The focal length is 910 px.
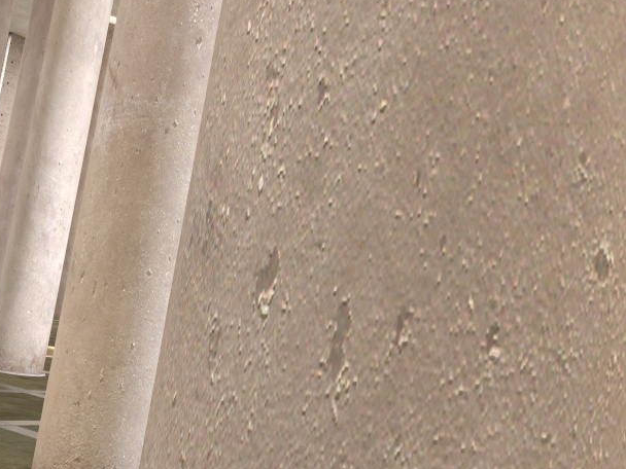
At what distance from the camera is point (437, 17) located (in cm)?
117

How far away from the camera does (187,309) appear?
1.33 metres

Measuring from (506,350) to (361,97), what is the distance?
37cm

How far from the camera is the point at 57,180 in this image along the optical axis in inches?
504

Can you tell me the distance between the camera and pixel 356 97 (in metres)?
1.19

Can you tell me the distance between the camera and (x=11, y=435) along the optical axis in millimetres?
7808

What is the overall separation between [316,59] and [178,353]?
1.52 ft

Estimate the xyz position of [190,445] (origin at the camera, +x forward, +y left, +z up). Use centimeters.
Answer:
(125, 17, -29)

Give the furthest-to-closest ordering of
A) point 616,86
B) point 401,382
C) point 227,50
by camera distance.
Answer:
point 227,50, point 616,86, point 401,382

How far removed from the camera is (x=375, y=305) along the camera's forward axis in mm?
1142

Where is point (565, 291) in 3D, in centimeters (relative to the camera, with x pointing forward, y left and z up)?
(116, -32, -7)

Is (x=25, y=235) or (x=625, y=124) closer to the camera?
(x=625, y=124)

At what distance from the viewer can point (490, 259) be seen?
1.14 meters

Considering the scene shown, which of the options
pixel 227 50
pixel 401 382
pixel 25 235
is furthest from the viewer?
pixel 25 235

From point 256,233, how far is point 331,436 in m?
0.29

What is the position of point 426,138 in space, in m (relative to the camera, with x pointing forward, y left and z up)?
(1.16, -0.14, 0.12)

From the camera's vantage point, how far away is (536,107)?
116 centimetres

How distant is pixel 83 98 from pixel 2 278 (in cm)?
278

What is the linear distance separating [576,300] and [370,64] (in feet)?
1.33

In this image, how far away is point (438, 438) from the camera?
1.12 metres

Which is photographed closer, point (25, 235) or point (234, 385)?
point (234, 385)

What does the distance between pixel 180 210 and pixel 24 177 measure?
744 centimetres

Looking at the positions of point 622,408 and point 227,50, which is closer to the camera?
point 622,408
